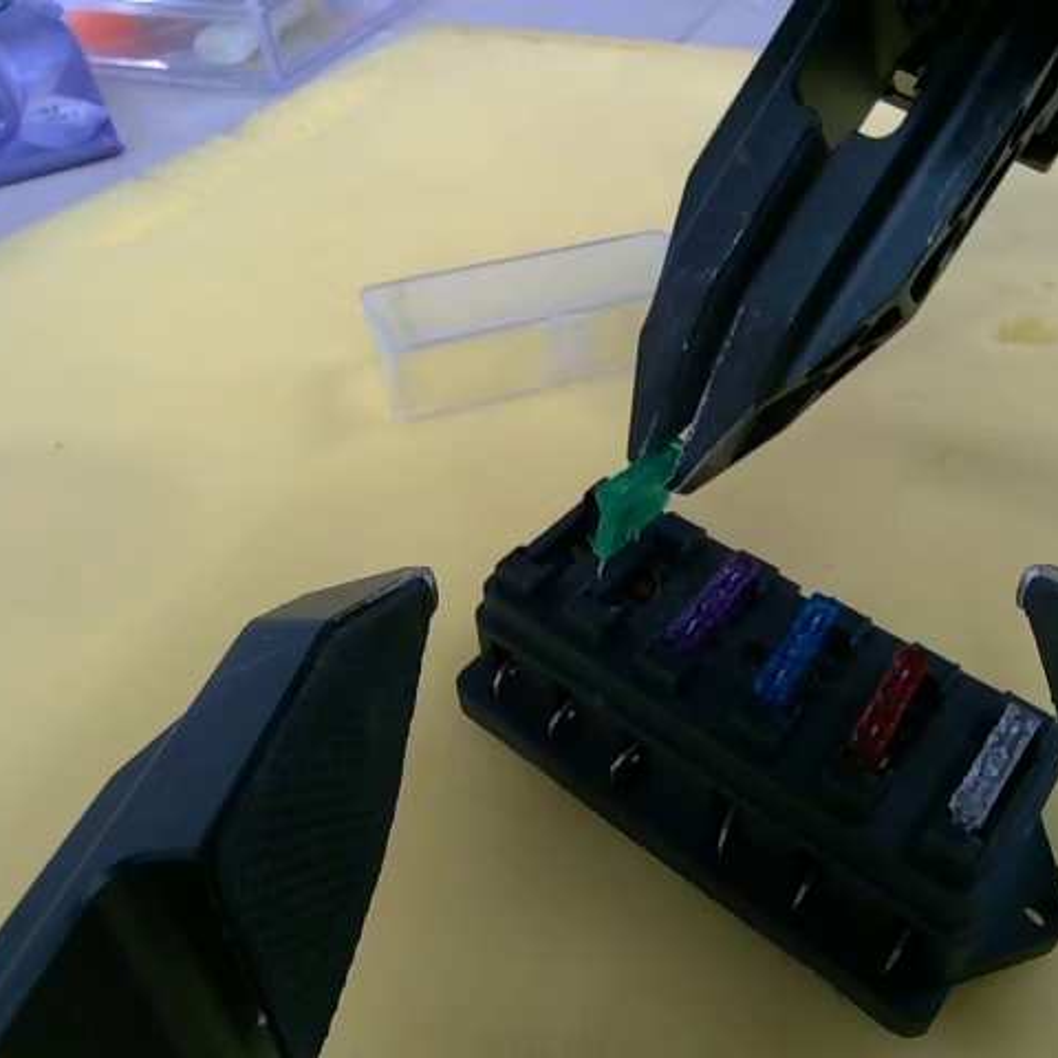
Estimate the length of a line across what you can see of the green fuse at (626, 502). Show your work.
Real size ≈ 1.8 cm
Endpoints: (595, 533), (683, 449)
Apparent size = √((683 − 595)² + (533 − 449)²) = 122 px
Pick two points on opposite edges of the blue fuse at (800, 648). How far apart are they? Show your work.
Real size ≈ 1.9 cm
Endpoints: (766, 703), (830, 600)
Apparent size = √((830 − 766)² + (703 − 600)²) = 121 px
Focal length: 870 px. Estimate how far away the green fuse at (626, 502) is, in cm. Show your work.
Depth = focal length × real size / apparent size = 870 × 1.8 / 122 = 12.8 cm
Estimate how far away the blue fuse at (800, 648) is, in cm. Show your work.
Depth = focal length × real size / apparent size = 870 × 1.9 / 121 = 13.7 cm
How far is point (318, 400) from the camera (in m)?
0.230
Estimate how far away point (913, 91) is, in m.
0.127
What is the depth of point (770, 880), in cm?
12.9
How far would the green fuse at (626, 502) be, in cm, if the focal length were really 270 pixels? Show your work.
Depth = focal length × real size / apparent size = 270 × 1.8 / 122 = 4.0 cm
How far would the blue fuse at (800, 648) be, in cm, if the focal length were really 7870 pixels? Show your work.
Depth = focal length × real size / apparent size = 7870 × 1.9 / 121 = 123.6 cm
